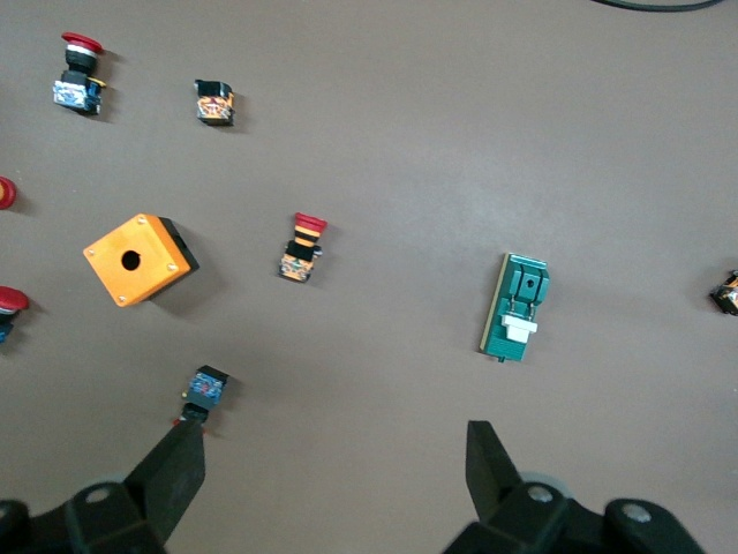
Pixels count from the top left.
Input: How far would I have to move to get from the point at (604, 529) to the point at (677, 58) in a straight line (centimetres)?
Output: 61.3
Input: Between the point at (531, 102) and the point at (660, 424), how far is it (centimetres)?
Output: 42.6
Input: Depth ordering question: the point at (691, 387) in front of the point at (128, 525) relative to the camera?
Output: No.
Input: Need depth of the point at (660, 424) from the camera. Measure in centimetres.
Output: 55.1
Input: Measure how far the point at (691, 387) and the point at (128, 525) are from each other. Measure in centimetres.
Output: 64.4
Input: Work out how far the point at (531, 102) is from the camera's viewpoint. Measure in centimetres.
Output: 52.5
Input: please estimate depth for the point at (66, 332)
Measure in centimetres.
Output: 54.0
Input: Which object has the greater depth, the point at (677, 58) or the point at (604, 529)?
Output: point at (677, 58)
